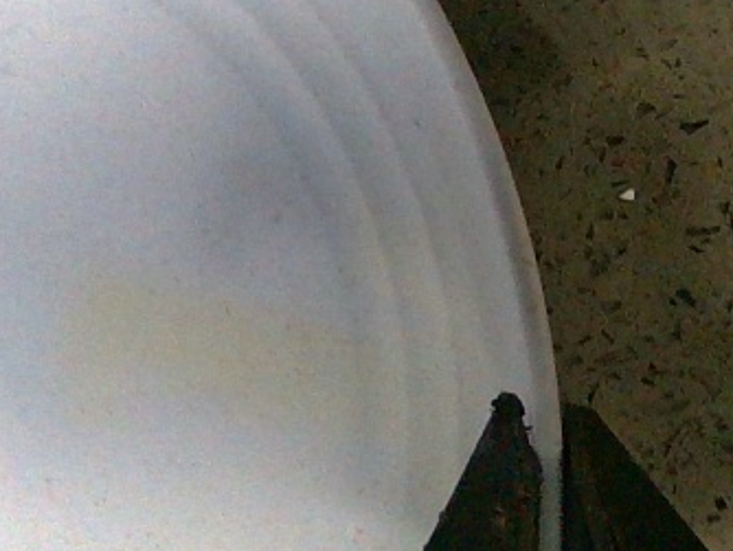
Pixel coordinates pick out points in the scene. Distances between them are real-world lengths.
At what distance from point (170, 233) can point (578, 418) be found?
7.0cm

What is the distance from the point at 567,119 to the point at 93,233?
0.248 feet

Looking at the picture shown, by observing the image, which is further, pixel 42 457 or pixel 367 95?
pixel 42 457

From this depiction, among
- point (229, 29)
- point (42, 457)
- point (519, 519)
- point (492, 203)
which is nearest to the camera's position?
point (519, 519)

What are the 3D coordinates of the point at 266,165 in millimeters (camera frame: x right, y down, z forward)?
(-14, -16, 128)

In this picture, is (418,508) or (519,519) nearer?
(519,519)

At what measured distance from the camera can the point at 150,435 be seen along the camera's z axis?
139 millimetres

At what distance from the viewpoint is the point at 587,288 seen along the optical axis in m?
0.124

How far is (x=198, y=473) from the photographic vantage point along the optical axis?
0.447 ft

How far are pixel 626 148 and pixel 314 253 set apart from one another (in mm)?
47

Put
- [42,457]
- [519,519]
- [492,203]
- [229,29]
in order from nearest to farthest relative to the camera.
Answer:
[519,519] → [492,203] → [229,29] → [42,457]

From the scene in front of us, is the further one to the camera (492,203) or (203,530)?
(203,530)

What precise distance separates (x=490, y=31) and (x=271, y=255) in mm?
46

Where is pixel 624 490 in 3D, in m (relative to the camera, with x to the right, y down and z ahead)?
(0.024, 0.020, 0.081)

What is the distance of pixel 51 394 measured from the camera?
0.486 ft

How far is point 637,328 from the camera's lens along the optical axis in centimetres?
12.2

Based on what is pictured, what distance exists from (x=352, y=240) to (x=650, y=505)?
59mm

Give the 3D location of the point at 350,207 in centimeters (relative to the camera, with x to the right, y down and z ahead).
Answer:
(-0.2, -1.0, 12.3)

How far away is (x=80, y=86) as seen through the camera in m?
0.141

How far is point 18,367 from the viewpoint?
0.495ft

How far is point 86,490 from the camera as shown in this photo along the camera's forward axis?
0.146 metres

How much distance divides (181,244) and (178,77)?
0.99 inches

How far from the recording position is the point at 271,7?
0.124 m
